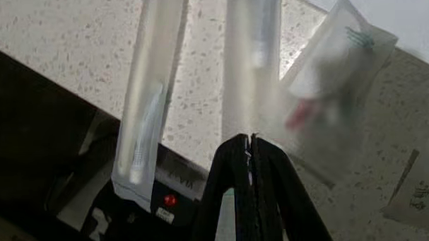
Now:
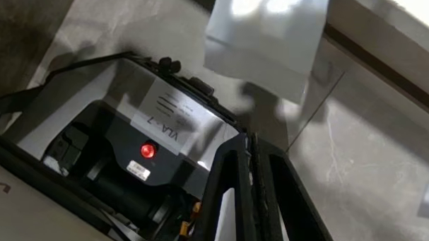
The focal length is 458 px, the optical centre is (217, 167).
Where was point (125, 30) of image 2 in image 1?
hidden
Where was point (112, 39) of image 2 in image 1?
hidden
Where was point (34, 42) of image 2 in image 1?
[81, 116]
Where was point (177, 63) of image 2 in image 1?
hidden
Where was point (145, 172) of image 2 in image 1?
[170, 216]
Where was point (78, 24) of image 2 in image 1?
hidden
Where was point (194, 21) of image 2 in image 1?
hidden
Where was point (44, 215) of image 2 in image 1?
out of view
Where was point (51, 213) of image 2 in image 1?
out of view
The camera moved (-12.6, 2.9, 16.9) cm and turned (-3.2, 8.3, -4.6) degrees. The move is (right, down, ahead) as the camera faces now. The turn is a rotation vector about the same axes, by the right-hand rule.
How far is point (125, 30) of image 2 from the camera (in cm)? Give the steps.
Same point in image 1: hidden, so can't triangulate
Depth by eye ≈ 102.1 cm
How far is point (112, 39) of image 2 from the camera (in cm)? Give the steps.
Same point in image 1: hidden, so can't triangulate
Depth by eye ≈ 102.9 cm
